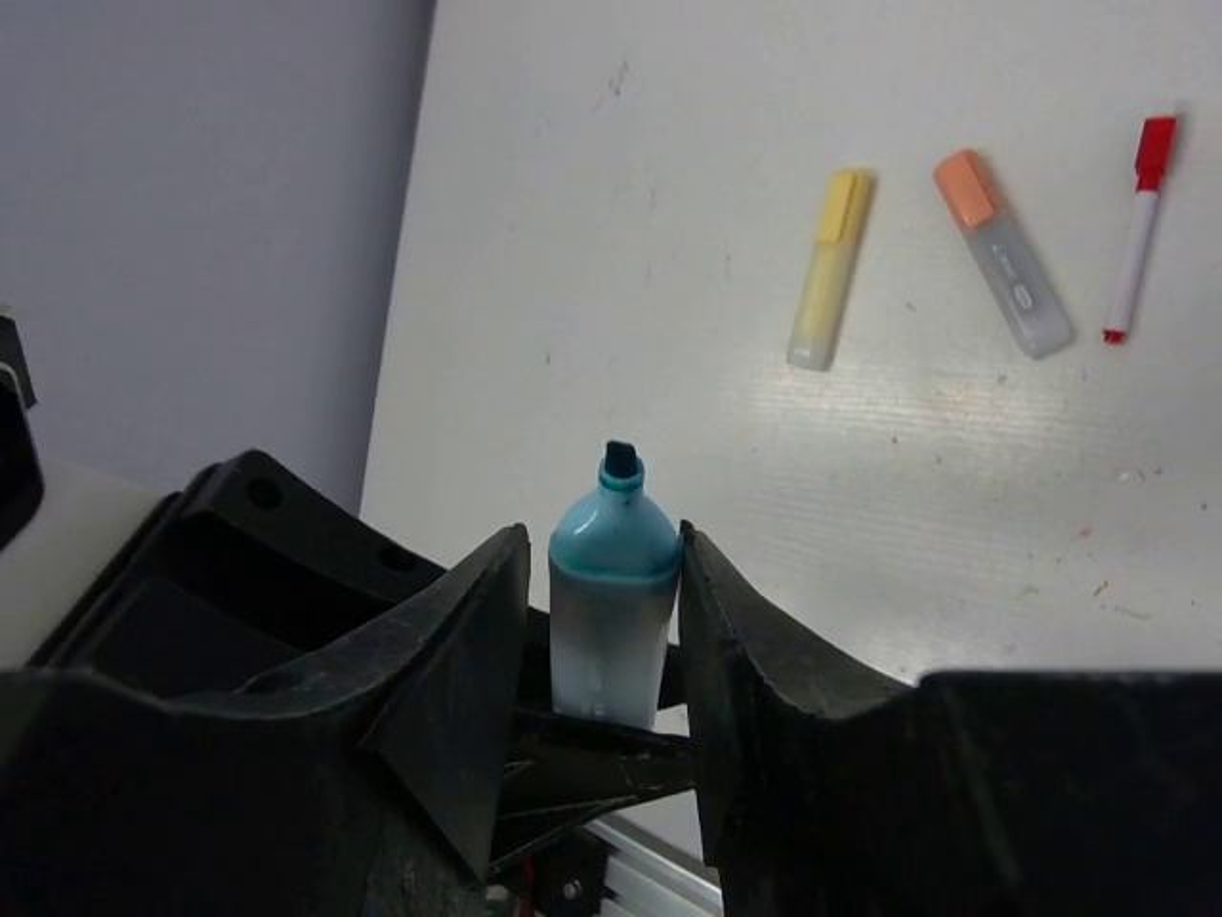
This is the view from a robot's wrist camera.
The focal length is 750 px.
| spatial distance the thin red capped pen at 1137,226 to the yellow capped pen at 831,268 (centimetres) | 15.1 |
| physical length of the orange-capped pen at 1003,281 (centimetres) | 11.8 |
| closer to camera (the yellow capped pen at 831,268 vs the thin red capped pen at 1137,226) | thin red capped pen |
| the orange-capped pen at 1003,281 depth estimate (centimetres) | 38.2 |
